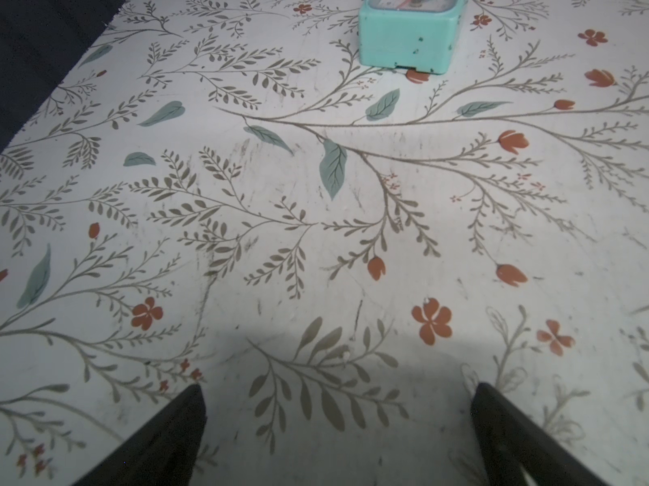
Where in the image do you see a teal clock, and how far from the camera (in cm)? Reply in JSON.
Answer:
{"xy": [408, 33], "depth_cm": 16.1}

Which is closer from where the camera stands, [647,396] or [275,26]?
[647,396]

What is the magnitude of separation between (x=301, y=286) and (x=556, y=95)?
0.180 m

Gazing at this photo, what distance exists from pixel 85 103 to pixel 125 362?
19.8 cm

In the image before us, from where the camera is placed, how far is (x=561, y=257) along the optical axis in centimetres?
11.4

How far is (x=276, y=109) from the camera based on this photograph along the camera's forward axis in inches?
7.15

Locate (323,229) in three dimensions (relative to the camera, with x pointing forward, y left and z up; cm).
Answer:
(13.6, 0.0, 0.6)

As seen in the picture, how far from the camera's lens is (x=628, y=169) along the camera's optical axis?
5.00 inches

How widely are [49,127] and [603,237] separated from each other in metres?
0.342

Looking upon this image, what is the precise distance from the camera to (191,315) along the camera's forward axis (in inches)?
4.97

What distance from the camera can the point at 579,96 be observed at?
0.152 metres

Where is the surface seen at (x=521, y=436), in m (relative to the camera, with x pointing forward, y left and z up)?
(0.068, -0.051, -0.047)

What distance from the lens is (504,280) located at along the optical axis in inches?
4.45

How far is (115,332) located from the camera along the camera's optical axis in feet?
0.419

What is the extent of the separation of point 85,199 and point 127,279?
67 millimetres

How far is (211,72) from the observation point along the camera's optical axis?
21.0cm

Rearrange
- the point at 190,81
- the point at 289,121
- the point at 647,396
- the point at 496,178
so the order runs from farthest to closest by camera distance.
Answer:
the point at 190,81 → the point at 289,121 → the point at 496,178 → the point at 647,396

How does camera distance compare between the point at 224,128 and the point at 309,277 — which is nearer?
the point at 309,277
